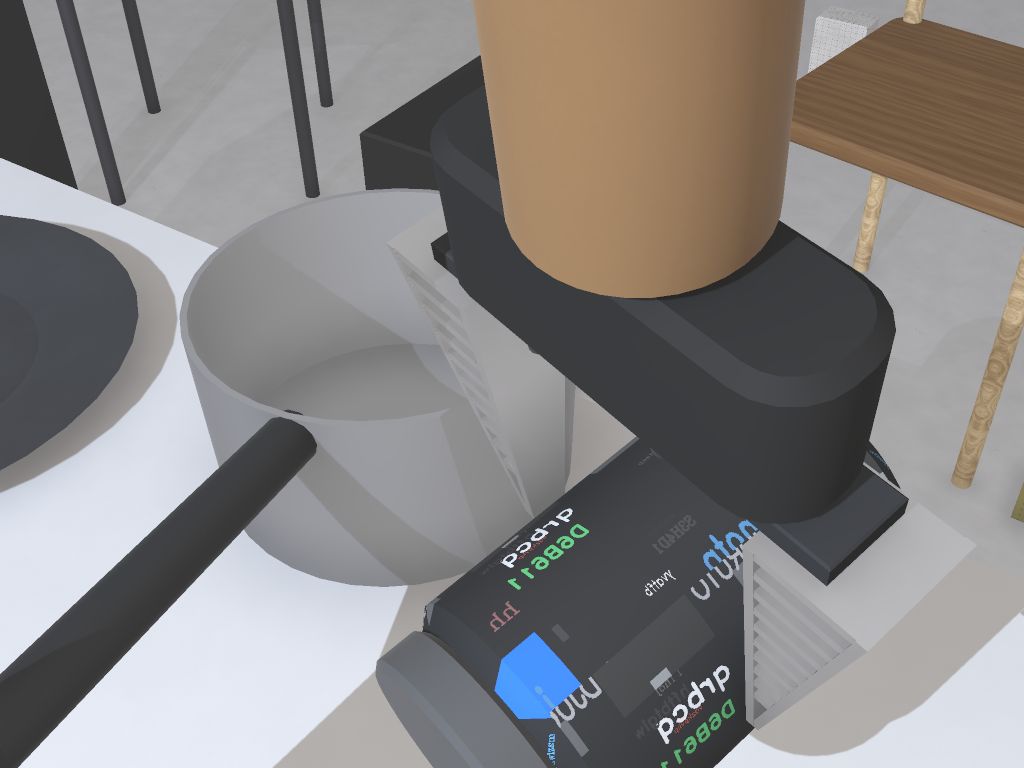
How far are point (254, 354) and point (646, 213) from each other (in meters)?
0.437

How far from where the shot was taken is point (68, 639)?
1.116 feet

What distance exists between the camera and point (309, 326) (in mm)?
599

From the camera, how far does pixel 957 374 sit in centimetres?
188.5

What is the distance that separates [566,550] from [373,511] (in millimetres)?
200

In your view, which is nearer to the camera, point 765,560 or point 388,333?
point 765,560

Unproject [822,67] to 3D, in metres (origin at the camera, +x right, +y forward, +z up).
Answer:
(0.444, 1.697, 0.453)

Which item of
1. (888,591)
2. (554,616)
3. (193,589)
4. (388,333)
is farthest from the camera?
(388,333)

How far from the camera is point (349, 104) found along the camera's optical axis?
2.624 m

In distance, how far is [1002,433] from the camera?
5.837 feet

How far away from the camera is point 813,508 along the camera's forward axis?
196mm

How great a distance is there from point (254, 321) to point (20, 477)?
0.433 feet

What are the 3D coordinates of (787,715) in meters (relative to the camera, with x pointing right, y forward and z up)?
(0.105, 0.454, -0.127)

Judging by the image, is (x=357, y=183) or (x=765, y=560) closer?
(x=765, y=560)

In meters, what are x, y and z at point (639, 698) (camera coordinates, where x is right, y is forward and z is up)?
(0.029, 0.268, -0.071)

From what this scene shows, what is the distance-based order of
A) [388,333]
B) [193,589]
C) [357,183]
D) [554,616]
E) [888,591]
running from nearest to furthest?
[888,591]
[554,616]
[193,589]
[388,333]
[357,183]

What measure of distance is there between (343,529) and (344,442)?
51 millimetres

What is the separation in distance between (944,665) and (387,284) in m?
0.314

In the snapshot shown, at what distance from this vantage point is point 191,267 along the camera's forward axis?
69.1 centimetres

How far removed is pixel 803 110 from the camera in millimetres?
1600

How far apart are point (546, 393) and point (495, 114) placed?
0.418ft

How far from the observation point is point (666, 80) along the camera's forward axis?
0.481 ft
